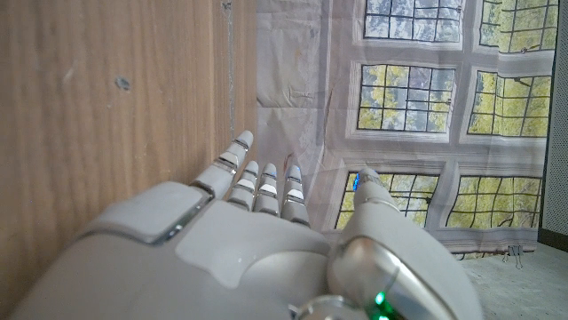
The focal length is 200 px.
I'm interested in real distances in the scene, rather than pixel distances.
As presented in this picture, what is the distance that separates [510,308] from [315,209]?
0.71 metres

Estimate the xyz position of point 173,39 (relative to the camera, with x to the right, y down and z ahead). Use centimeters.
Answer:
(-8.4, -8.7, 14.6)

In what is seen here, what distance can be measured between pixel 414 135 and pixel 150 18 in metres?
0.63

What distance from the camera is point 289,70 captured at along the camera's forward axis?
0.55 meters

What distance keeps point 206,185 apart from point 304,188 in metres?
0.47

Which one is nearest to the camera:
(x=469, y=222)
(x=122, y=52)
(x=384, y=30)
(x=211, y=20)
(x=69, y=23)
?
(x=69, y=23)

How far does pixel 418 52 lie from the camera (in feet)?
1.78

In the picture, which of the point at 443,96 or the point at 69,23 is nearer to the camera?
the point at 69,23

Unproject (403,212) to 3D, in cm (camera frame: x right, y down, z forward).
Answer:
(35.2, 12.6, 59.9)

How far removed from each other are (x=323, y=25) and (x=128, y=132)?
577mm

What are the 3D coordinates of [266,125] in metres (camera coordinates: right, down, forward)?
(-0.059, -0.107, 0.557)

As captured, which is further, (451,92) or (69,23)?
(451,92)

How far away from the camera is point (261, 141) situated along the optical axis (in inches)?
21.89

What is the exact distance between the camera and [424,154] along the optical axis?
57.3 centimetres

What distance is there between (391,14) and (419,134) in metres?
0.31

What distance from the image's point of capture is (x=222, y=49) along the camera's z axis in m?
0.26

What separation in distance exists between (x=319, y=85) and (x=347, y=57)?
0.10 m

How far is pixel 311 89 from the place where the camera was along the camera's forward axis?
1.806 feet

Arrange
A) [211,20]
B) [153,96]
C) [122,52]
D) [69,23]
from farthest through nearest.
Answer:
[211,20]
[153,96]
[122,52]
[69,23]

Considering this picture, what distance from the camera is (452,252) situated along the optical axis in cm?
62.9

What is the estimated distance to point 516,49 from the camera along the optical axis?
58.6 centimetres

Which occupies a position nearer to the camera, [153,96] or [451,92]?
[153,96]

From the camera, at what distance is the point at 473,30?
1.793ft
